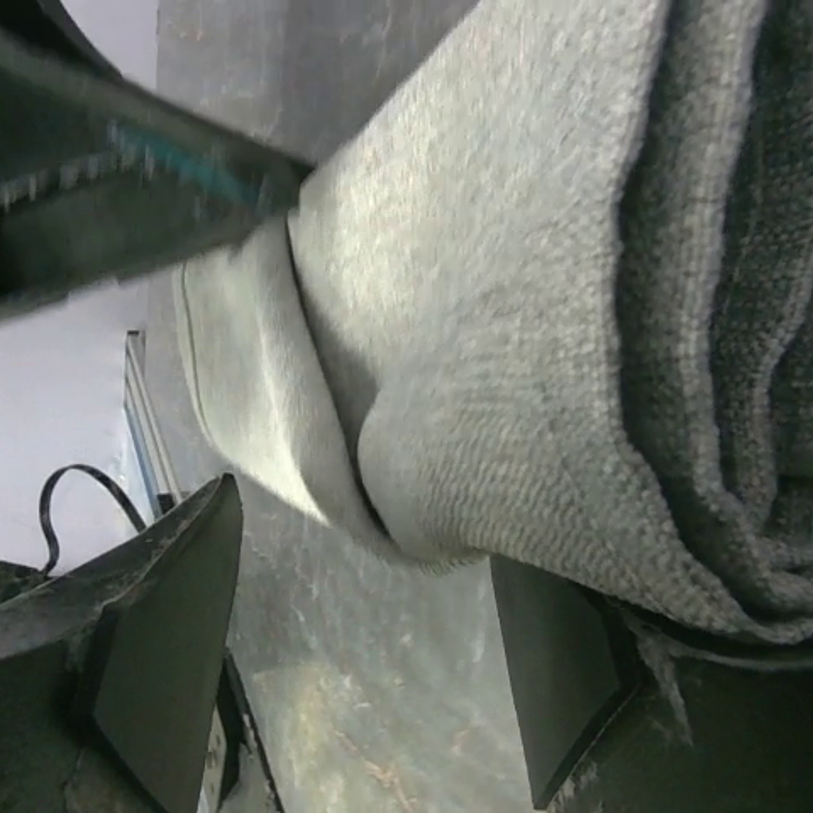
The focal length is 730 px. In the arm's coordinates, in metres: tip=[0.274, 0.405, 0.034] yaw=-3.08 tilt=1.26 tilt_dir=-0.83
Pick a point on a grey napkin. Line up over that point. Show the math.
Grey napkin: at (602, 346)
Spot straight below the gripper: (480, 481)
Gap right in the picture ≈ 0.075 m
Gap up in the picture ≈ 0.026 m
Picture right, in the arm's axes = (cos(yaw), sin(yaw)) = (cos(-3.08), sin(-3.08)) = (-0.998, -0.062)
Picture up, in the arm's axes = (-sin(yaw), cos(yaw)) = (0.062, -0.998)
Move = gap right * picture right + gap up * picture up = 0.075 * (-0.998, -0.062) + 0.026 * (0.062, -0.998) = (-0.073, -0.031) m
New position = tip + move = (0.274, 0.405) + (-0.073, -0.031) = (0.201, 0.374) m
Length of the move = sqrt((-0.073)^2 + (-0.031)^2) = 0.079 m
Lined up to begin with (within 0.02 m)? 0.079 >= 0.02, so no
